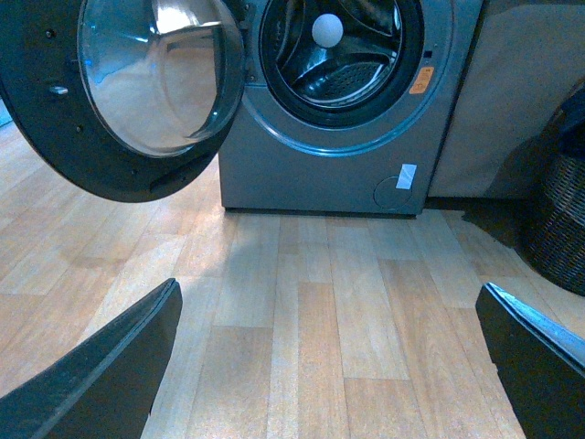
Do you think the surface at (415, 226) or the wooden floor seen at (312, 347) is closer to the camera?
Closer: the wooden floor seen at (312, 347)
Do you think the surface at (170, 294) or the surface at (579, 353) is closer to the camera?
Closer: the surface at (579, 353)
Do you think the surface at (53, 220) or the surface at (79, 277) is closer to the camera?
Closer: the surface at (79, 277)
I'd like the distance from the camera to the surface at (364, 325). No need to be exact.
The camera is 31 in from the surface at (364, 325).
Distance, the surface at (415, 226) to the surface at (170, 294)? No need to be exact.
They're about 43 in apart.
